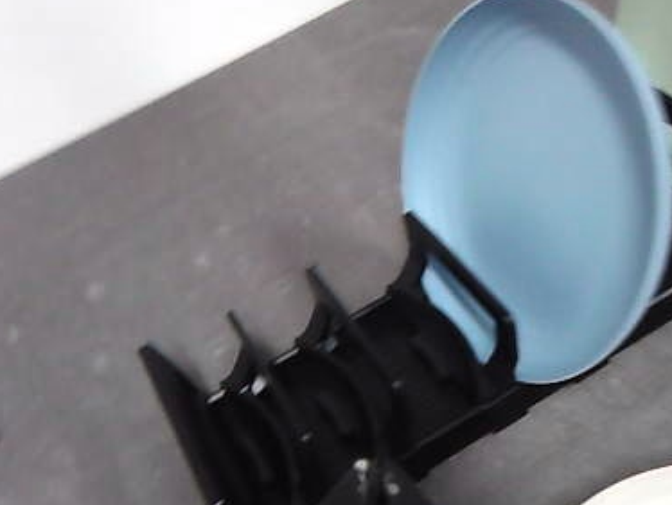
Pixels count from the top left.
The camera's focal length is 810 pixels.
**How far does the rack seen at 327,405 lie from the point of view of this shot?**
Around 473 mm

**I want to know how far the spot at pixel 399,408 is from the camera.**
Around 429 mm

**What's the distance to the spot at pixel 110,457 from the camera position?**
Around 505 mm

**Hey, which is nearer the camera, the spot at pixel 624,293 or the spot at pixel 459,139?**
The spot at pixel 624,293

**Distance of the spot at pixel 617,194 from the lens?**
Around 391 mm

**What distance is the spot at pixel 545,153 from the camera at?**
Around 436 mm

